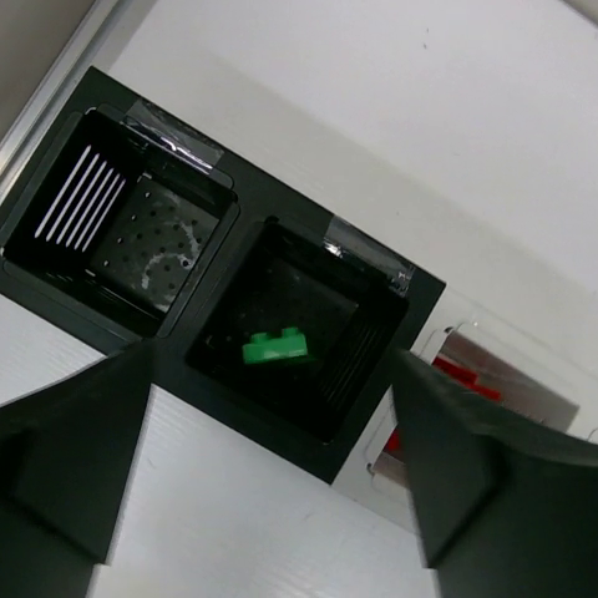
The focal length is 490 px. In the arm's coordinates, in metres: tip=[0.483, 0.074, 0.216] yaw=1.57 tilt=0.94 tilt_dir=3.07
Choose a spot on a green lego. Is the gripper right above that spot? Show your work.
Green lego: at (262, 349)
Where the gripper would land: (255, 342)
Gap right in the image ≈ 0.004 m
Gap up in the image ≈ -0.005 m
Image right, in the arm's axes = (cos(yaw), sin(yaw)) = (cos(1.57), sin(1.57)) = (0.001, 1.000)
Image up, in the arm's axes = (-sin(yaw), cos(yaw)) = (-1.000, 0.001)
Move = gap right × image right + gap up × image up = 0.004 × (0.001, 1.000) + (-0.005) × (-1.000, 0.001) = (0.005, 0.004) m
New position = tip + move = (0.483, 0.074) + (0.005, 0.004) = (0.488, 0.078) m
Distance to move = √(0.005² + 0.004²) = 0.006 m
Lined up (within 0.02 m)? 0.006 < 0.02, so yes
